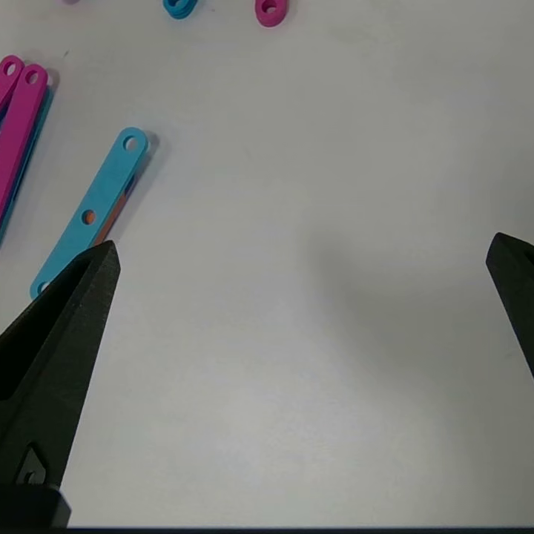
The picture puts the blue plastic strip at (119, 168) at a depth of 28.2 centimetres.
